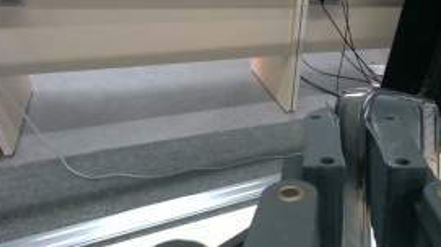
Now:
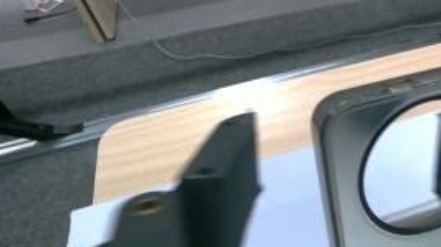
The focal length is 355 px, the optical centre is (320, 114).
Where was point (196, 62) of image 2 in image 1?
[106, 181]
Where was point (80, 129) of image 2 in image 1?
out of view
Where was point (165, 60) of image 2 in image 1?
[71, 180]
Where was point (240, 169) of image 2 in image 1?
on the gripper
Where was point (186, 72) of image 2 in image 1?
[94, 192]
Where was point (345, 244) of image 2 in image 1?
out of view
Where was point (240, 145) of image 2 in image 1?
on the gripper
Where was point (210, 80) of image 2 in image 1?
[121, 201]
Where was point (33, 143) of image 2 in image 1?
out of view
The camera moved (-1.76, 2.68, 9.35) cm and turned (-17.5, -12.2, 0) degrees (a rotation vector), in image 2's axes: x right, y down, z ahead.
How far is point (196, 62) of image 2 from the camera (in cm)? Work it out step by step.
Same point in image 1: (106, 181)
Lens distortion: small
Corrected for the turn = (106, 181) rotated by (17.5, 12.2, 0) degrees = (200, 70)
Disparity in y = 70 - 62 = 8 px, too small to triangulate
Depth by eye ~ 139.1 cm
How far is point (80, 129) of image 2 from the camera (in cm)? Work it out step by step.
Same point in image 1: out of view, so can't triangulate
Depth by eye ~ 117.1 cm
